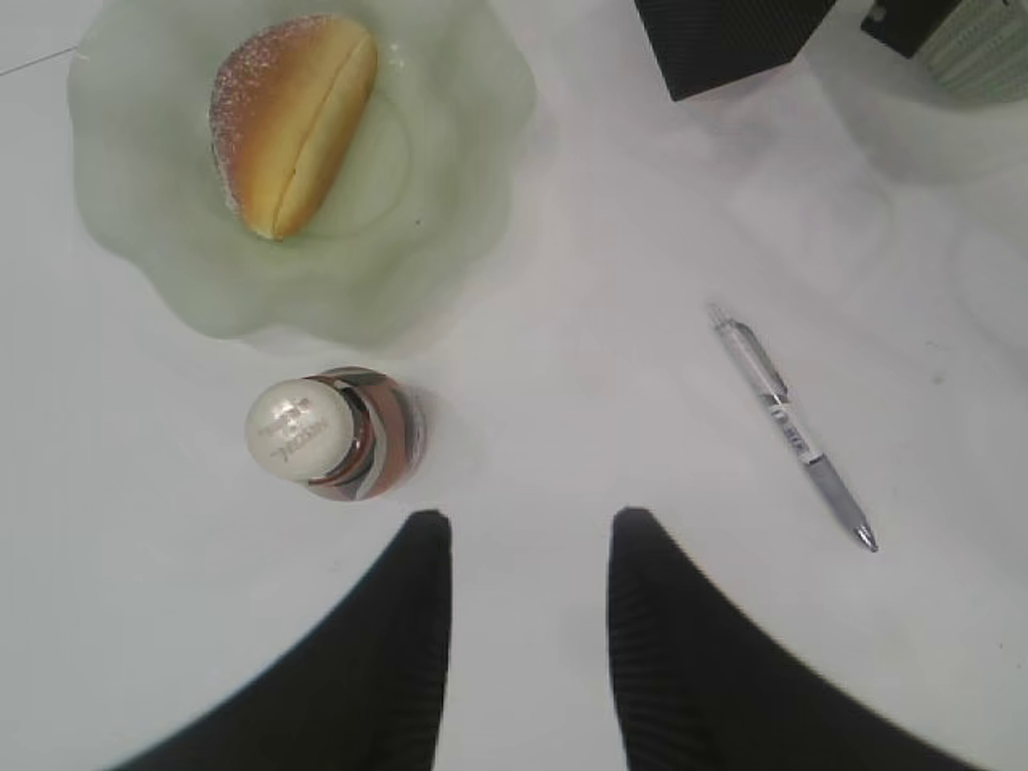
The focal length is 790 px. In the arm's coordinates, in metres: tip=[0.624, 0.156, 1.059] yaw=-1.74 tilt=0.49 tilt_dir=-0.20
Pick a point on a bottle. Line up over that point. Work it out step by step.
Bottle: pixel (341, 432)
Going straight down, the gripper lands at: (511, 486)
Gap right in the image ≈ -0.056 m
Gap up in the image ≈ 0.024 m
Image right, in the arm's axes = (cos(yaw), sin(yaw)) = (cos(-1.74), sin(-1.74)) = (-0.168, -0.986)
Image up, in the arm's axes = (-sin(yaw), cos(yaw)) = (0.986, -0.168)
Move = gap right × image right + gap up × image up = -0.056 × (-0.168, -0.986) + 0.024 × (0.986, -0.168) = (0.033, 0.051) m
New position = tip + move = (0.624, 0.156) + (0.033, 0.051) = (0.657, 0.207) m
Distance to move = √(0.033² + 0.051²) = 0.061 m
Lined up to begin with (within 0.02 m)? 0.061 ≥ 0.02, so no
